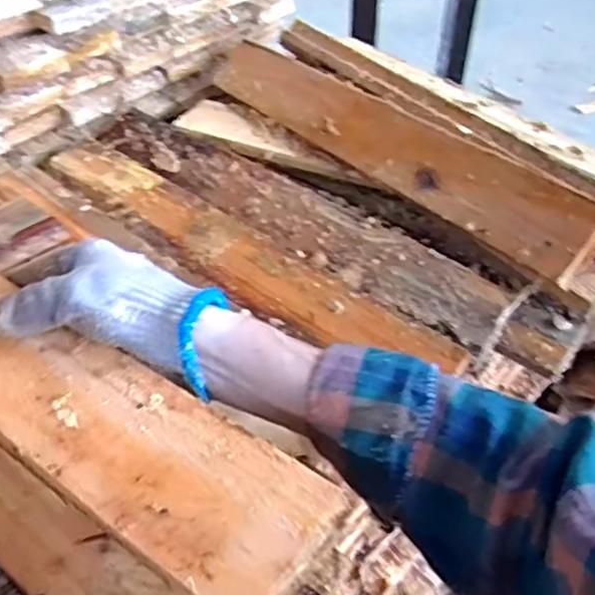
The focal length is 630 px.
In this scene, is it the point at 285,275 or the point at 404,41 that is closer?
the point at 285,275

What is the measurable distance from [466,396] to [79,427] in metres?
0.198

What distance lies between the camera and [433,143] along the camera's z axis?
59.8 centimetres

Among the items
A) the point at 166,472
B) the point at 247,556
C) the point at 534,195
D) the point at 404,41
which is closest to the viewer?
the point at 247,556

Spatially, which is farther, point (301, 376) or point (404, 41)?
point (404, 41)

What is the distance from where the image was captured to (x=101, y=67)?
2.407 ft

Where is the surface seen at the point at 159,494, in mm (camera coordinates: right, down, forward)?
(-62, 87, 287)

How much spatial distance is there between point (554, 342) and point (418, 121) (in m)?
0.253

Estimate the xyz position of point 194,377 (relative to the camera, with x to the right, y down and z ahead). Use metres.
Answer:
(-0.057, 0.044, 0.350)

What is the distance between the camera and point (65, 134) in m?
0.775

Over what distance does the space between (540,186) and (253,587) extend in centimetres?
41.3

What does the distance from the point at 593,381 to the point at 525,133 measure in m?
0.618

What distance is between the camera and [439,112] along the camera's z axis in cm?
63.7

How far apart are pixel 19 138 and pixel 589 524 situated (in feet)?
2.275

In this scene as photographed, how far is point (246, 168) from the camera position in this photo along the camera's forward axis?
0.665m

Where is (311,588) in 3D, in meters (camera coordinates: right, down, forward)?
(0.012, 0.241, 0.541)

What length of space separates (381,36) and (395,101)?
1059 mm

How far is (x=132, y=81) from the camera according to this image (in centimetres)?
78.4

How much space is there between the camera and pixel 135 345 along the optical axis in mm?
348

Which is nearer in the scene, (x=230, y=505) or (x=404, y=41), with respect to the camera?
(x=230, y=505)

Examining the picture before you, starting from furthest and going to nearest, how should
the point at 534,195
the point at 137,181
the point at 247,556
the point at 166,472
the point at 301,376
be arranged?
the point at 137,181 > the point at 534,195 > the point at 301,376 > the point at 166,472 > the point at 247,556

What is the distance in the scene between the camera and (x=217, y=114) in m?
0.764

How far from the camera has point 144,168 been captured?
26.93 inches
